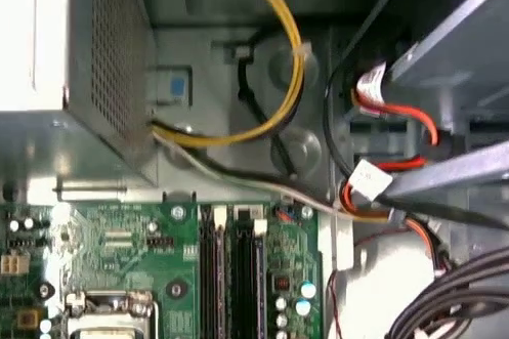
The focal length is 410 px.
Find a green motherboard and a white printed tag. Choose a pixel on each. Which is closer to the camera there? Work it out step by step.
Green motherboard: pixel (112, 301), depth ≈ 22.6 cm
White printed tag: pixel (369, 180), depth ≈ 15.8 cm
Depths: 15.8 < 22.6
Closer: white printed tag
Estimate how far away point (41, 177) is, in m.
0.195
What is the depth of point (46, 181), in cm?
20.7
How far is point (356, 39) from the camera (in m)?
0.212
